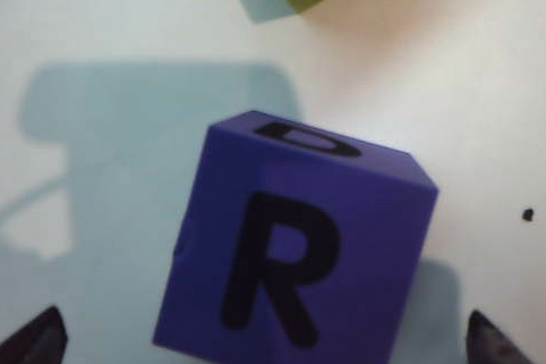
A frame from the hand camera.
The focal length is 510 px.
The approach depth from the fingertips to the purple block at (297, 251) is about 2.1 centimetres.
